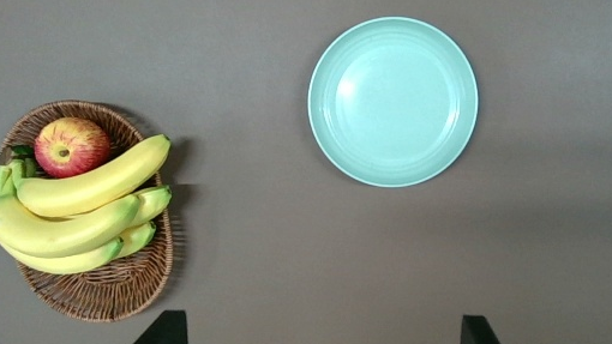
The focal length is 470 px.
<question>In the sentence 'the mint-green plate at (394, 89) is ___ than the apple', which word makes the sentence true, smaller or bigger?</question>
<answer>Bigger.</answer>
<question>Assuming grippers parked at each side edge of the image and the closer one picks things up, will the left gripper pick up the apple?</question>
<answer>Yes.</answer>
<question>If a grasp were aimed at the exact centre of this view, on which side of the brown wicker basket at (108, 293) would the gripper close, left or right?</question>
<answer>Right.</answer>
